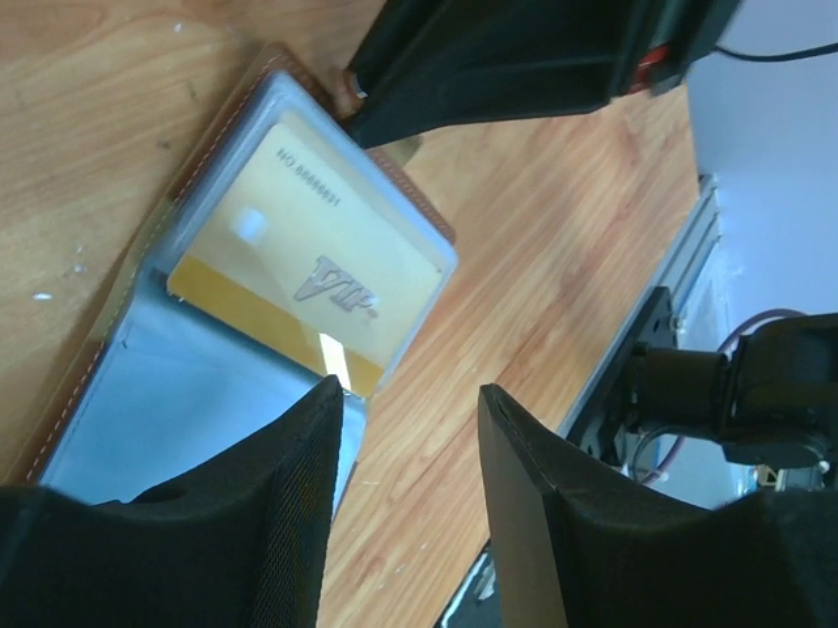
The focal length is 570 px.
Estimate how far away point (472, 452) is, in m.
0.28
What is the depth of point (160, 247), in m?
0.15
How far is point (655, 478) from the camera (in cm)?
47.2
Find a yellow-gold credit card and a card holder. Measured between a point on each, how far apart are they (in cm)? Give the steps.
Yellow-gold credit card: at (305, 267), depth ≈ 17.1 cm
Card holder: at (178, 378), depth ≈ 15.2 cm
Difference across the image ≈ 4.4 cm
Depth difference = 17.1 - 15.2 = 1.9 cm
Straight-line distance = √(difference across the image² + depth difference²) = √(4.4² + 1.9²) = 4.8 cm
